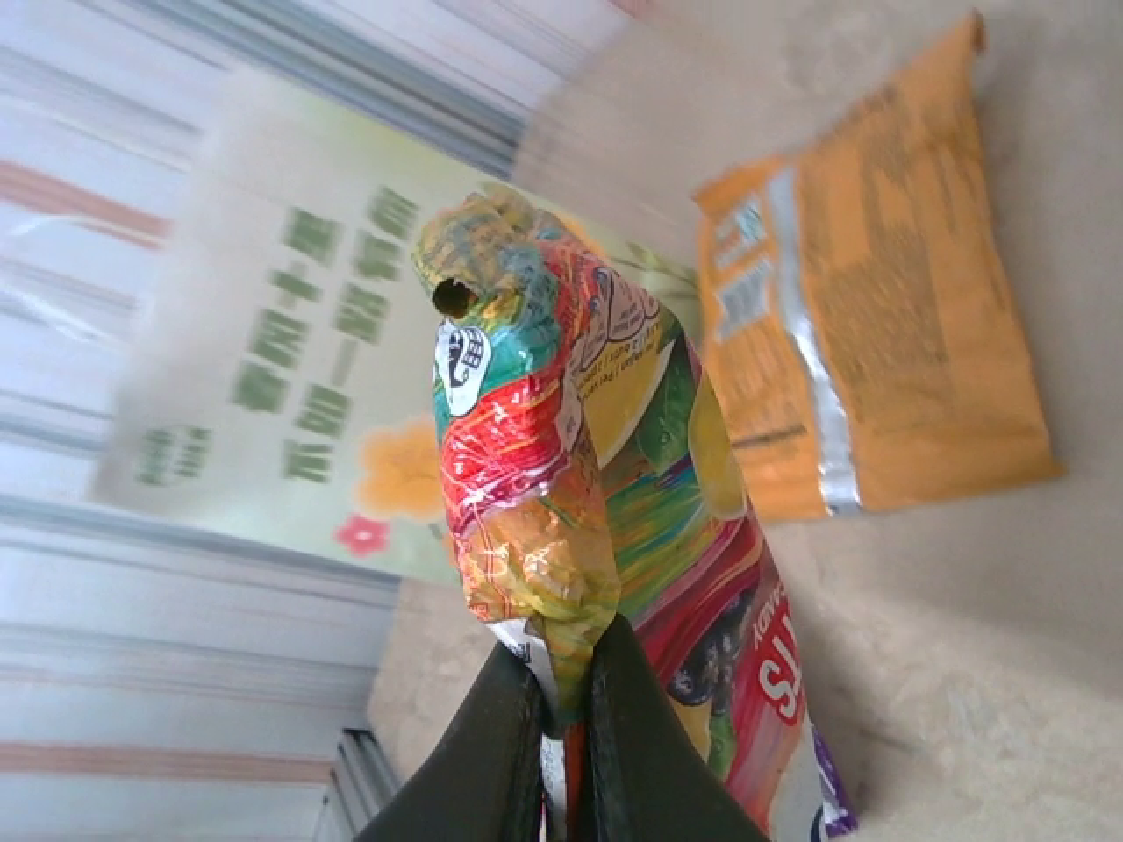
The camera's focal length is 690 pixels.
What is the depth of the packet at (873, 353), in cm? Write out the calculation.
True size ≈ 15.5 cm
Edges: (834, 128), (900, 506)
Size in pixels = √((900 − 834)² + (506 − 128)²) = 384 px
Distance from the camera = focal length × true size ÷ size in pixels = 690 × 15.5 ÷ 384 = 27.9 cm
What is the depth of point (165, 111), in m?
0.703
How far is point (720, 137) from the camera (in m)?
0.435
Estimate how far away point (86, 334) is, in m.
0.675
